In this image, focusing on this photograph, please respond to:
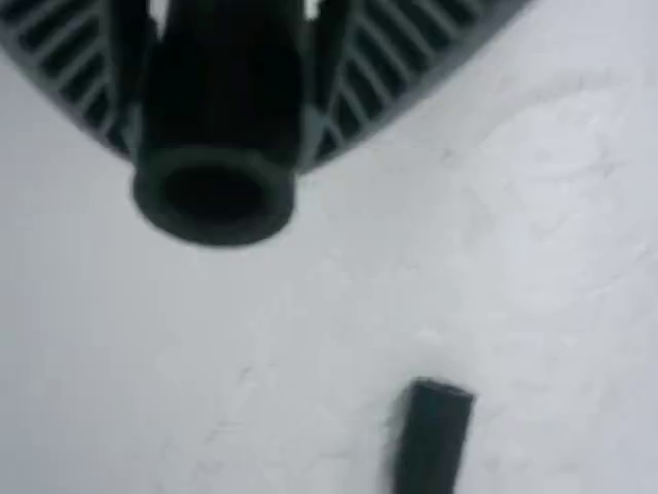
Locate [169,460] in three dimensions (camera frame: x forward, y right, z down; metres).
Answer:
(0.274, -0.090, 0.129)

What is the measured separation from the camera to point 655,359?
23.9 cm

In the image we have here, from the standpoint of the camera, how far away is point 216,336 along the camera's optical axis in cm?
27.5

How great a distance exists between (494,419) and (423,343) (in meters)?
0.05

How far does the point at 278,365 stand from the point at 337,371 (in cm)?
3.4

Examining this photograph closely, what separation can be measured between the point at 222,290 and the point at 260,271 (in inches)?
1.02

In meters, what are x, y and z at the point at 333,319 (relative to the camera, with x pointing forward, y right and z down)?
(0.265, 0.006, 0.045)

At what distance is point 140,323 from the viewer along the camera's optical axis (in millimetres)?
282

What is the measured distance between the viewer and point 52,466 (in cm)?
28.5

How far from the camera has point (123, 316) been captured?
0.28 metres

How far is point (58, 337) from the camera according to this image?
290 millimetres

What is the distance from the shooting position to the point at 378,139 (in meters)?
0.27

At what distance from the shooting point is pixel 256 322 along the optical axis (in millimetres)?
272

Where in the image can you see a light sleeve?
(211, 196)

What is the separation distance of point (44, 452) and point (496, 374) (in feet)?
0.89
